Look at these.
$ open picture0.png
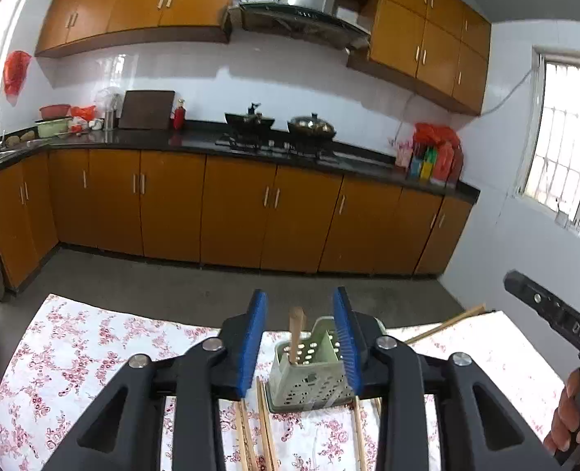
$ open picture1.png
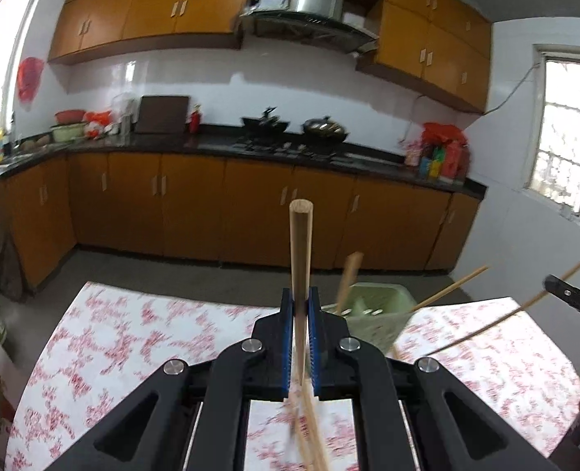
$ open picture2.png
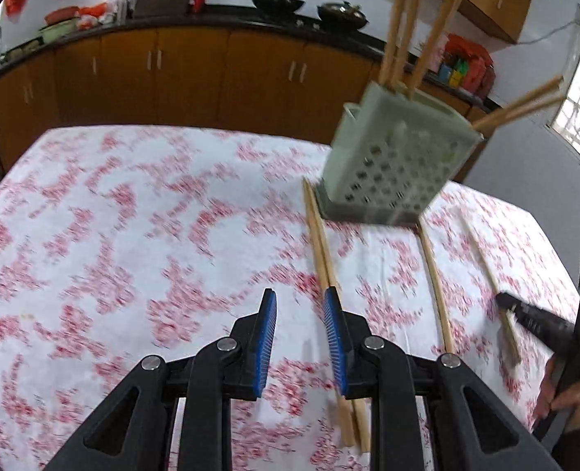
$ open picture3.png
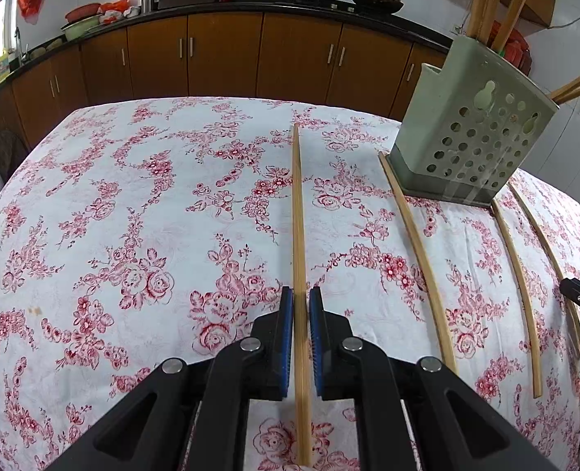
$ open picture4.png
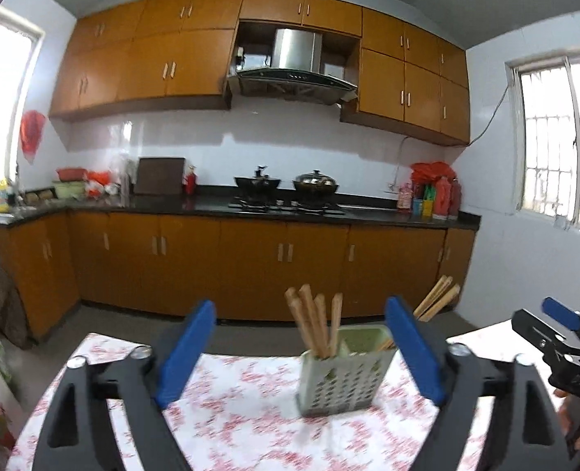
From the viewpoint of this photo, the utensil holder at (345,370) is 0.30 m away.
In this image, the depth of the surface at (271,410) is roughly 0.33 m.
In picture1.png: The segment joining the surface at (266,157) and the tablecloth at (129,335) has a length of 1.14 m.
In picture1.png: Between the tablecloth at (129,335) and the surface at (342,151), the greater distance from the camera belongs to the surface at (342,151).
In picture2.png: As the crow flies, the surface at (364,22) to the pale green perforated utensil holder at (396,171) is 1.44 m.
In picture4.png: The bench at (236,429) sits 0.28 m from the camera.
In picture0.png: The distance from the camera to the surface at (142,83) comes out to 1.37 m.
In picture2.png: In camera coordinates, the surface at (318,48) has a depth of 0.99 m.
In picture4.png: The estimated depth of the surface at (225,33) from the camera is 1.26 m.
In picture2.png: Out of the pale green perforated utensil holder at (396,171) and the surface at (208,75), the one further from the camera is the surface at (208,75).
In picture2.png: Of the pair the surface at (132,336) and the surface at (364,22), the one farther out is the surface at (364,22).
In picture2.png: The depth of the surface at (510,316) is 0.22 m.
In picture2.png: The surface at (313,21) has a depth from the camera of 1.13 m.
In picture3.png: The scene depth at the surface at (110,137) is 0.21 m.
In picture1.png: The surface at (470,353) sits 0.39 m from the camera.
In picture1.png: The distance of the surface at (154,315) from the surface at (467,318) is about 0.70 m.
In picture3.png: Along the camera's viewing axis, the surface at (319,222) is 0.16 m out.
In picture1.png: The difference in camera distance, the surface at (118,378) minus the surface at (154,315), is -0.13 m.
